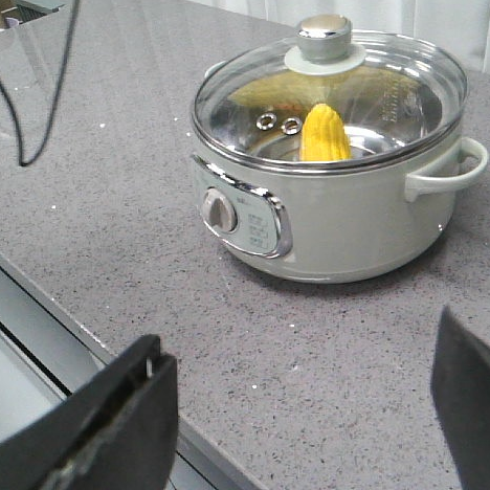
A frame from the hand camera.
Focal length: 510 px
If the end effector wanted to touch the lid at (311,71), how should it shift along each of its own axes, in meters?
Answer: In the end effector's own frame, reaching the lid at (311,71) takes a move of 0.01 meters to the right, 0.04 meters up and 0.34 meters forward.
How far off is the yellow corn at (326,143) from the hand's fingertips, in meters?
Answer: Measured at the fingertips, my distance to the yellow corn at (326,143) is 0.38 meters.
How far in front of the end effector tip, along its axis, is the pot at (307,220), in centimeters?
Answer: The axial distance from the jaws to the pot at (307,220) is 27 centimeters.
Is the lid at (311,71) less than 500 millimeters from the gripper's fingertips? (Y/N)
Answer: Y
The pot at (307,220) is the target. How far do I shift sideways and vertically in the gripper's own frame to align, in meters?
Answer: Aligning the claw with the pot at (307,220) in the gripper's frame takes 0.01 meters to the right and 0.06 meters down.
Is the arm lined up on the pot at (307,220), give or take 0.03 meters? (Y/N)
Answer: N
